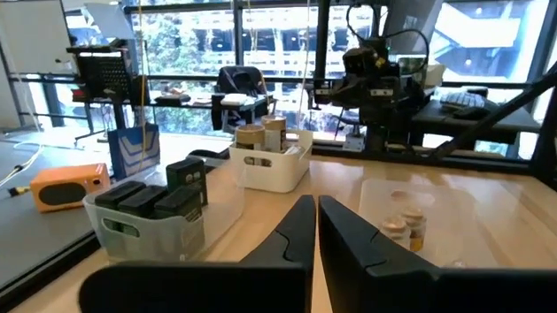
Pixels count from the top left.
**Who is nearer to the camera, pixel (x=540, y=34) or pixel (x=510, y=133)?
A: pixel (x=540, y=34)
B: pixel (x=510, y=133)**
B: pixel (x=510, y=133)

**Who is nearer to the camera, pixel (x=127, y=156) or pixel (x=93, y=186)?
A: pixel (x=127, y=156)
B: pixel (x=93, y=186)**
B: pixel (x=93, y=186)

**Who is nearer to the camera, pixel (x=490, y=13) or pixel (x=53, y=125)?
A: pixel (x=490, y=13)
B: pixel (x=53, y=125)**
A: pixel (x=490, y=13)

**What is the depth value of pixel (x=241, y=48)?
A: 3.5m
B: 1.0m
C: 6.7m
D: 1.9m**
A: 3.5m

